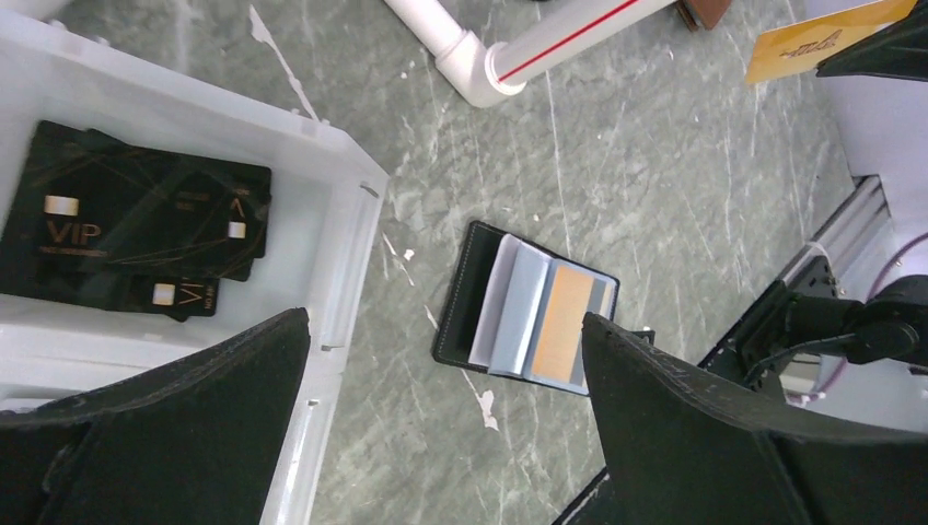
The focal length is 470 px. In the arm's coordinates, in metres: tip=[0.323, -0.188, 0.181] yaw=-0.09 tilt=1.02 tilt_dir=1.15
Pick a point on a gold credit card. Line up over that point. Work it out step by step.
Gold credit card: pixel (793, 46)
Going straight down, the gripper lands at: (343, 305)
Error right in the picture ≈ 0.275 m
Error up in the picture ≈ 0.176 m
Picture right, in the arm's axes = (cos(yaw), sin(yaw)) = (cos(-0.09), sin(-0.09)) = (0.996, -0.090)
Picture up, in the arm's axes = (-sin(yaw), cos(yaw)) = (0.090, 0.996)
Move = error right × picture right + error up × picture up = 0.275 × (0.996, -0.090) + 0.176 × (0.090, 0.996) = (0.290, 0.151) m
Goal = tip + move = (0.323, -0.188) + (0.290, 0.151) = (0.613, -0.037) m
Length of the move = √(0.290² + 0.151²) = 0.327 m
Already lined up (within 0.02 m)? 0.327 ≥ 0.02, so no
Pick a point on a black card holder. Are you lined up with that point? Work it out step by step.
Black card holder: pixel (452, 343)
Going straight down, the gripper lands at: (343, 305)
Error right in the picture ≈ 0.088 m
Error up in the picture ≈ -0.029 m
Picture right, in the arm's axes = (cos(yaw), sin(yaw)) = (cos(-0.09), sin(-0.09)) = (0.996, -0.090)
Picture up, in the arm's axes = (-sin(yaw), cos(yaw)) = (0.090, 0.996)
Move = error right × picture right + error up × picture up = 0.088 × (0.996, -0.090) + (-0.029) × (0.090, 0.996) = (0.085, -0.037) m
Goal = tip + move = (0.323, -0.188) + (0.085, -0.037) = (0.408, -0.225) m
Length of the move = √(0.085² + (-0.037)²) = 0.093 m
Lined up (within 0.02 m)? 0.093 ≥ 0.02, so no
